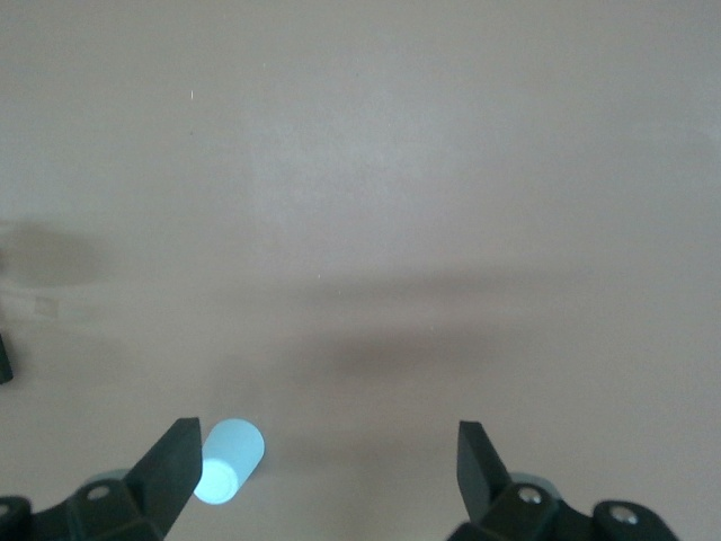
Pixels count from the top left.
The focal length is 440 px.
- What's the camera's distance to the spot at pixel (453,335) (inches)? Digits only.
= 21.5
- Between the spot at pixel (196,476) and the spot at pixel (350,502), which is at greater depth?
= spot at pixel (350,502)
- The spot at pixel (543,202) is how far from the camera (inches)? Digits only.
= 20.5
- Give an estimate of the distance between the spot at pixel (196,476) and the spot at pixel (453,335). Give it in inches. Digits only.
= 17.0
- What distance separates the spot at pixel (675,344) from the camera (inches)? Digits only.
= 21.3
- Work out how far the spot at pixel (350,502) is from the spot at pixel (675,344). Give it in inches. Digits only.
= 18.3
- Camera distance of the spot at pixel (371,357) (inches)? Digits only.
= 21.8
